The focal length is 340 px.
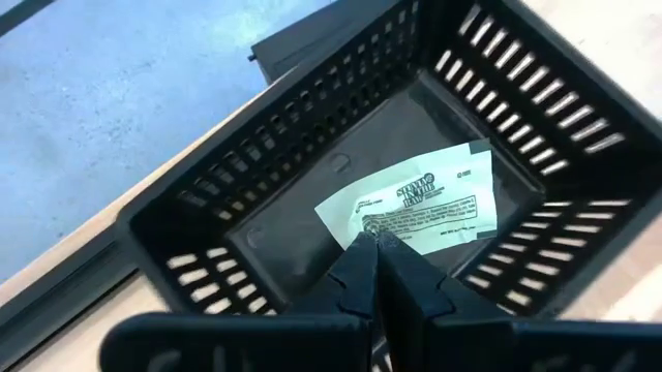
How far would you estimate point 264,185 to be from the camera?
5.90 inches

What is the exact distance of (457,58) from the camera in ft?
0.48

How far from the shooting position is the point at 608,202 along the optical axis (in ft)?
0.39

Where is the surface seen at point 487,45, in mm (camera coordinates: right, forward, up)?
(62, 134, 58)

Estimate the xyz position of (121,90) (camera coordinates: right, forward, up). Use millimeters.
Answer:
(-699, 1090, 326)

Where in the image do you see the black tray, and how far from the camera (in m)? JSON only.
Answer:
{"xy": [207, 196], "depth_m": 0.127}

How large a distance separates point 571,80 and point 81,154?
128.6cm

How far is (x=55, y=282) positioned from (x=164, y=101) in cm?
108.2

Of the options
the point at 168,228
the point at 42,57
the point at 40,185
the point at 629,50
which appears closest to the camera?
the point at 168,228

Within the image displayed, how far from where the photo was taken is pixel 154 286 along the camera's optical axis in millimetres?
102

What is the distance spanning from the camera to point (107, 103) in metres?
1.08

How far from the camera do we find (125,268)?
14.3cm

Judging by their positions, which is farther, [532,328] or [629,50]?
[629,50]

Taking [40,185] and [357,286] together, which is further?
[40,185]

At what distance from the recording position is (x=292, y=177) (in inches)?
6.24

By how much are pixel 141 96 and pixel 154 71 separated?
0.312 feet

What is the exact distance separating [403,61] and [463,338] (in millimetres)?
132

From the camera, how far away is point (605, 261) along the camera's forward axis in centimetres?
10.2
